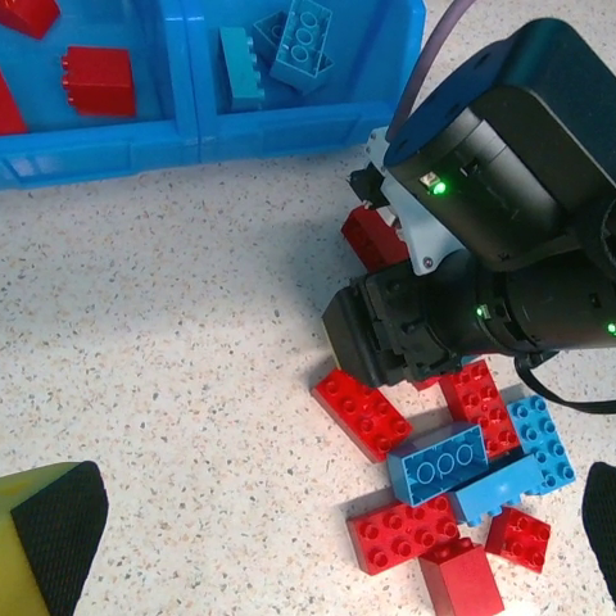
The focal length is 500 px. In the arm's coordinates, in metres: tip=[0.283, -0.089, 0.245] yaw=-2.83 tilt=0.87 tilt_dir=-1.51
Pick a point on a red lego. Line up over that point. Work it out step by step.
Red lego: at (395, 533)
Spot straight below the gripper: (239, 491)
Offset right in the picture ≈ 0.094 m
Offset up in the picture ≈ -0.023 m
Picture right, in the arm's axes = (cos(yaw), sin(yaw)) = (cos(-2.83), sin(-2.83)) = (-0.952, -0.307)
Picture up, in the arm's axes = (-sin(yaw), cos(yaw)) = (0.307, -0.952)
Move = offset right * picture right + offset up * picture up = 0.094 * (-0.952, -0.307) + (-0.023) * (0.307, -0.952) = (-0.097, -0.007) m
New position = tip + move = (0.283, -0.089) + (-0.097, -0.007) = (0.186, -0.096) m
Distance to move = sqrt((-0.097)^2 + (-0.007)^2) = 0.097 m
Lined up to begin with (within 0.02 m)? 0.097 >= 0.02, so no
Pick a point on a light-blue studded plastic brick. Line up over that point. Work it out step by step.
Light-blue studded plastic brick: at (444, 458)
Spot straight below the gripper: (239, 491)
Offset right in the picture ≈ 0.126 m
Offset up in the picture ≈ 0.022 m
Picture right, in the arm's axes = (cos(yaw), sin(yaw)) = (cos(-2.83), sin(-2.83)) = (-0.952, -0.307)
Picture up, in the arm's axes = (-sin(yaw), cos(yaw)) = (0.307, -0.952)
Move = offset right * picture right + offset up * picture up = 0.126 * (-0.952, -0.307) + 0.022 * (0.307, -0.952) = (-0.113, -0.060) m
New position = tip + move = (0.283, -0.089) + (-0.113, -0.060) = (0.170, -0.149) m
Distance to move = sqrt((-0.113)^2 + (-0.060)^2) = 0.128 m
Lined up to begin with (within 0.02 m)? 0.128 >= 0.02, so no
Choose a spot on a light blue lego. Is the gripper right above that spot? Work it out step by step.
Light blue lego: at (484, 497)
Spot straight below the gripper: (239, 491)
Offset right in the picture ≈ 0.149 m
Offset up in the picture ≈ -0.002 m
Picture right, in the arm's axes = (cos(yaw), sin(yaw)) = (cos(-2.83), sin(-2.83)) = (-0.952, -0.307)
Picture up, in the arm's axes = (-sin(yaw), cos(yaw)) = (0.307, -0.952)
Move = offset right * picture right + offset up * picture up = 0.149 * (-0.952, -0.307) + (-0.002) * (0.307, -0.952) = (-0.142, -0.044) m
New position = tip + move = (0.283, -0.089) + (-0.142, -0.044) = (0.141, -0.133) m
Distance to move = sqrt((-0.142)^2 + (-0.044)^2) = 0.149 m
Lined up (within 0.02 m)? 0.149 >= 0.02, so no
